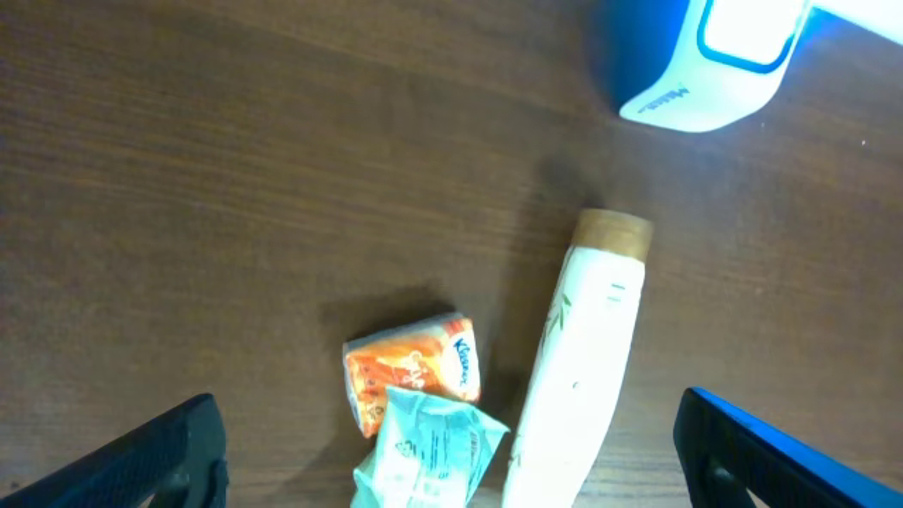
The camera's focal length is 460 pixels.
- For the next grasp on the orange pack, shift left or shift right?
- left
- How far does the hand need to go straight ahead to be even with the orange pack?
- 13.4 centimetres
